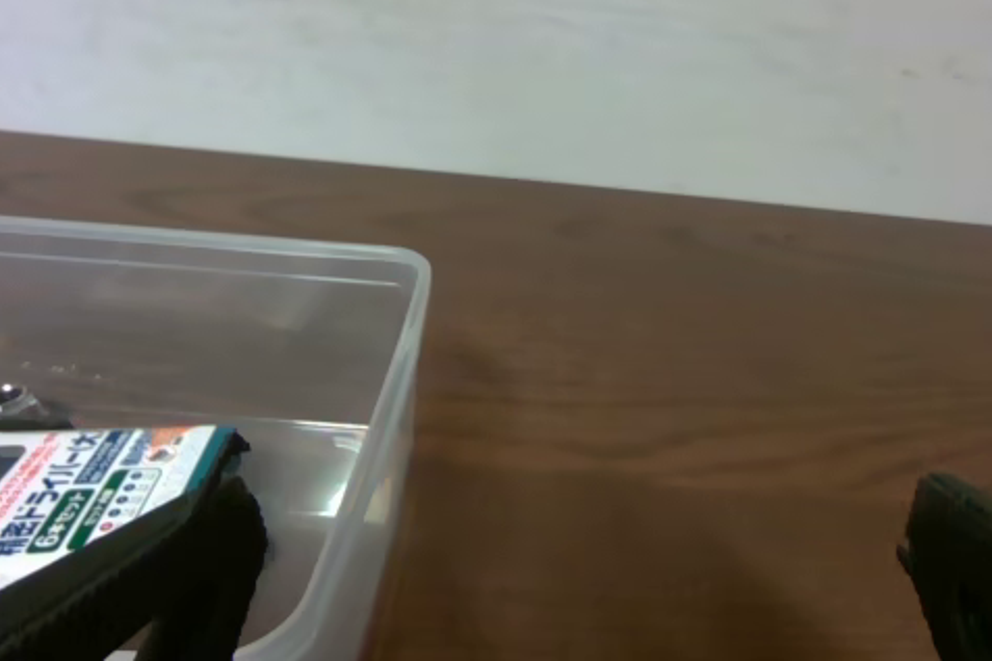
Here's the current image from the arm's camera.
[request] Measure the gap from the fingertips to the container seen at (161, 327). Measure in millimeters. Answer in JSON.
[reply] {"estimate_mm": 285}
